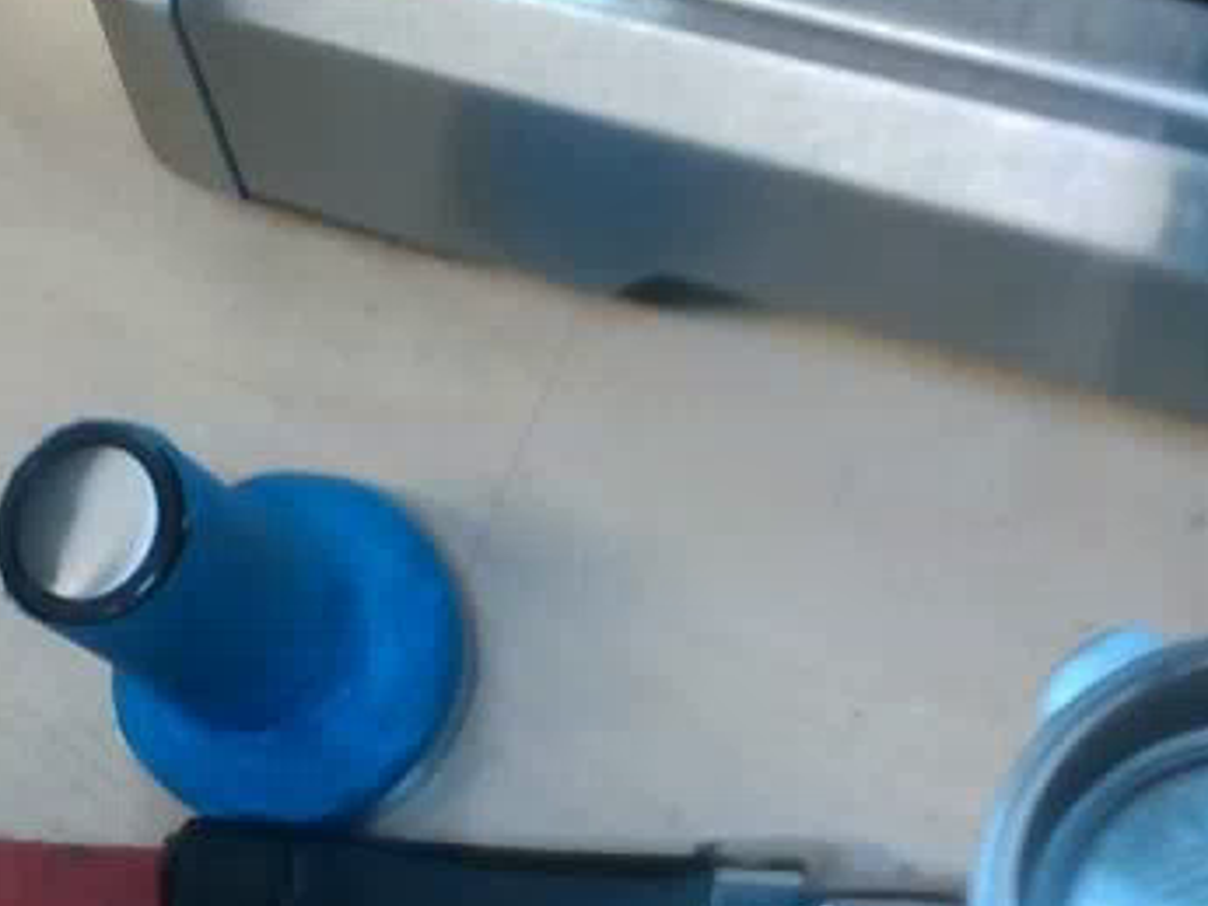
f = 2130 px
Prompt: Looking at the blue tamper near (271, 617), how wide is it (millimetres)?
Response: 45

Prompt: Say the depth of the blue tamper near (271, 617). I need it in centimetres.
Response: 25.8

